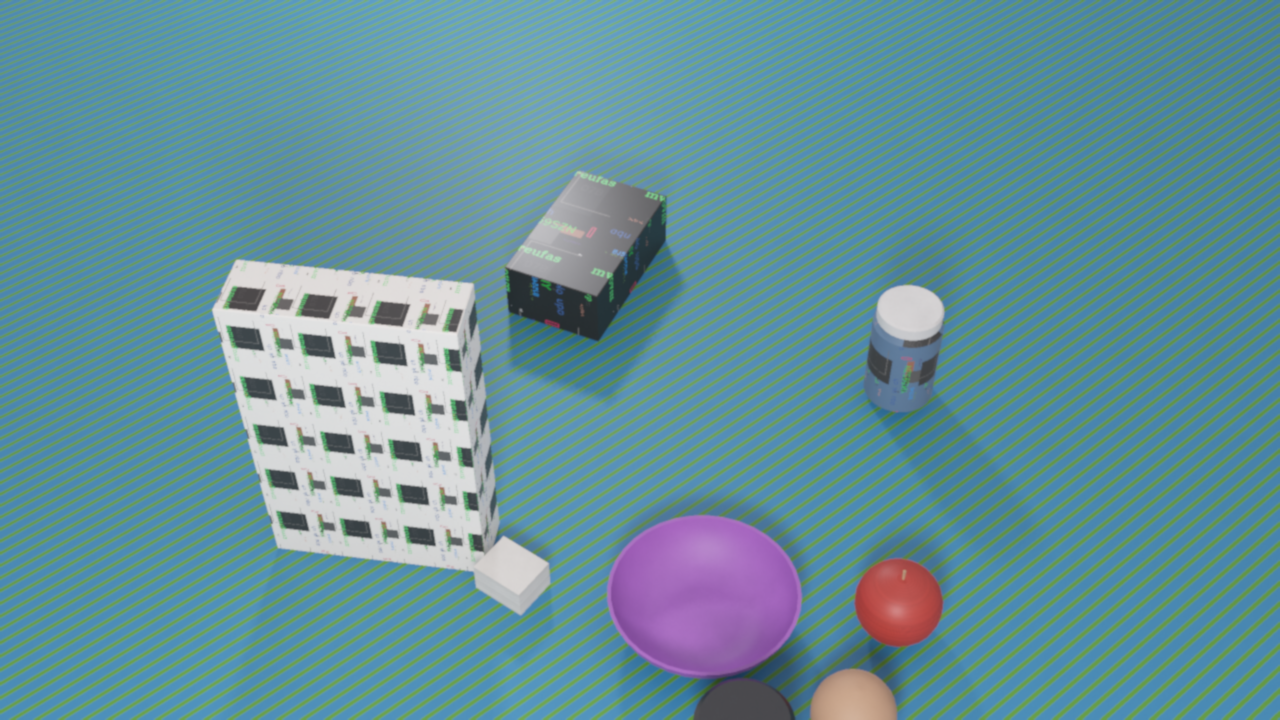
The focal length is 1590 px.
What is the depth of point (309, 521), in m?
1.350
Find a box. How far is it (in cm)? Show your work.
Location: (586, 255)
Endpoints: (539, 222), (634, 285)
Size in pixels = √((634 − 539)² + (285 − 222)²) = 114 px
Real size ≈ 11.3 cm
Depth = focal length × real size / size in pixels = 1590 × 11.3 / 114 = 157.6 cm
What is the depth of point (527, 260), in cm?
154.9
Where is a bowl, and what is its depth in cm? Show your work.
Location: (704, 596)
Endpoints: (608, 604), (800, 588)
Size in pixels = √((800 − 608)² + (604 − 588)²) = 193 px
Real size ≈ 15.9 cm
Depth = focal length × real size / size in pixels = 1590 × 15.9 / 193 = 131.0 cm
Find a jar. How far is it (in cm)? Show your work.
Location: (904, 348)
Endpoints: (892, 410), (915, 286)
Size in pixels = √((915 − 892)² + (410 − 286)²) = 126 px
Real size ≈ 12.0 cm
Depth = focal length × real size / size in pixels = 1590 × 12.0 / 126 = 151.4 cm
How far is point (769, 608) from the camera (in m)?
1.326
